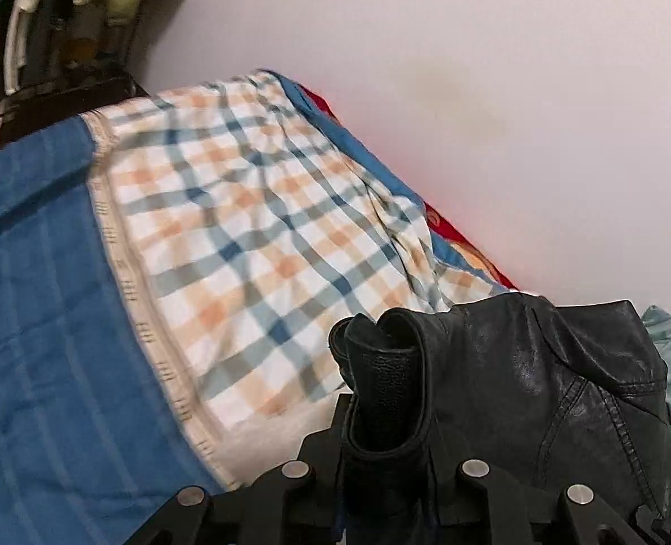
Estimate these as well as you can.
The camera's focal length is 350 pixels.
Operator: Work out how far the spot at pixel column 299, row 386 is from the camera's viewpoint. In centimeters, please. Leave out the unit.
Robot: 42.6
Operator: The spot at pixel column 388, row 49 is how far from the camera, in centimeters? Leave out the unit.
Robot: 80.3
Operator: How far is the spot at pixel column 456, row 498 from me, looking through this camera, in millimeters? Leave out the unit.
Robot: 62
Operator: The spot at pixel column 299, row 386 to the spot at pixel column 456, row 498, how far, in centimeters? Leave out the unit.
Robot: 38.3
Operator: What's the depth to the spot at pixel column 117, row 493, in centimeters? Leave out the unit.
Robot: 24.7
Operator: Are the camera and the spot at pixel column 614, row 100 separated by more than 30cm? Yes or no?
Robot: Yes
